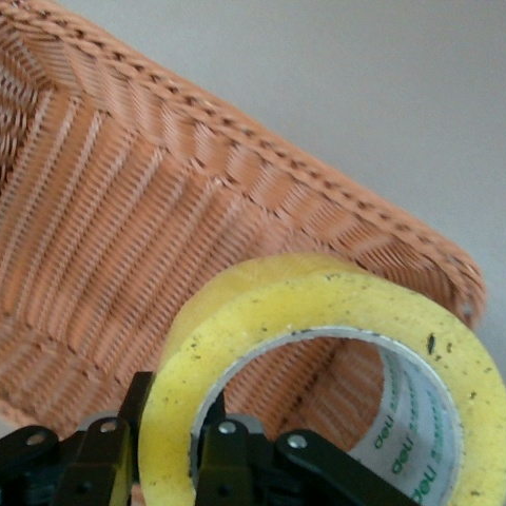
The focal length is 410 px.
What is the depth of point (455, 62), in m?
0.265
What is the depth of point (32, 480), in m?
0.104
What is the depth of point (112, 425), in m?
0.120
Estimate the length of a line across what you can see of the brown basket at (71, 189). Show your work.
Actual span ≈ 23.7 cm
Edges: (60, 432), (246, 117)
Span in the image = √((246 − 60)² + (432 − 117)²) = 366 px
